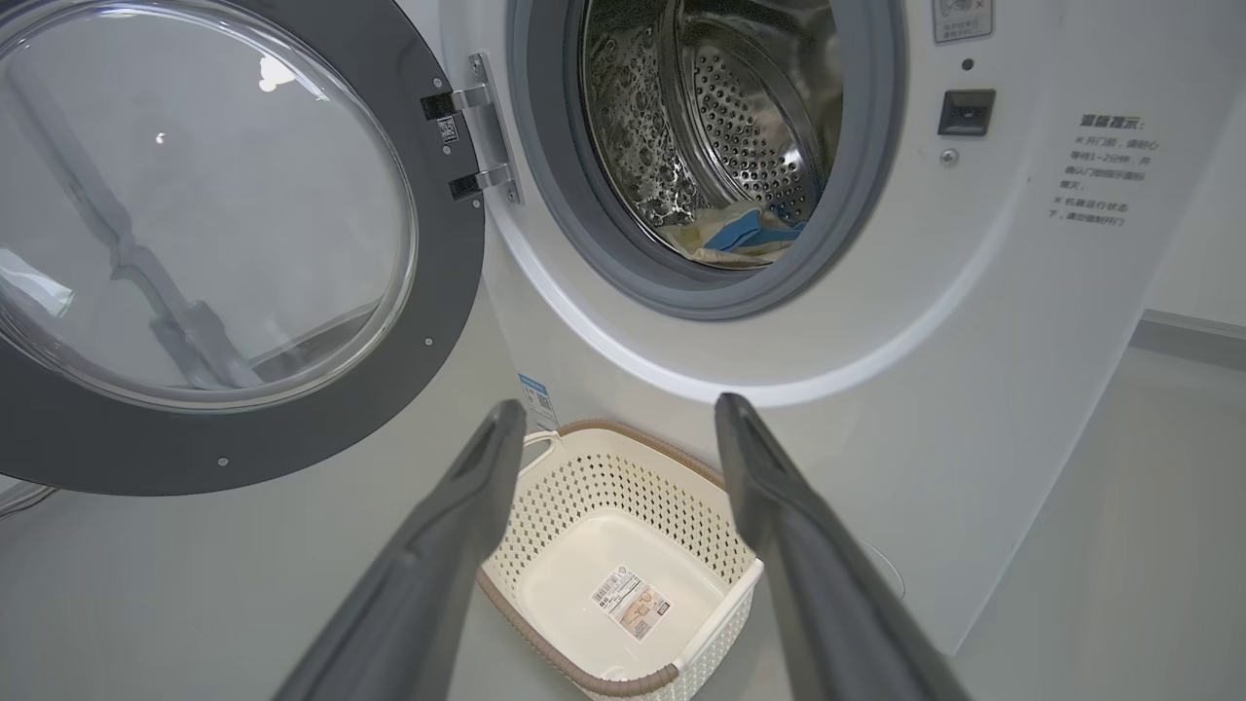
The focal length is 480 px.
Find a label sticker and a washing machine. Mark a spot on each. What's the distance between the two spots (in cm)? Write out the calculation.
Label sticker: at (629, 600), depth: about 52.7 cm
Washing machine: at (278, 176), depth: about 37.3 cm
Offset in the image plane: about 49.8 cm
Depth offset = 52.7 - 37.3 = 15.4 cm
Straight-line distance = sqrt(offset in the image plane^2 + depth offset^2) = sqrt(49.8^2 + 15.4^2) = 52.1 cm
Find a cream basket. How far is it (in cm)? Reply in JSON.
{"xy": [620, 509], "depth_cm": 61.9}
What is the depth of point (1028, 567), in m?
0.493
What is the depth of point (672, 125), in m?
0.653
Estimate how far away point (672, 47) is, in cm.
61.8
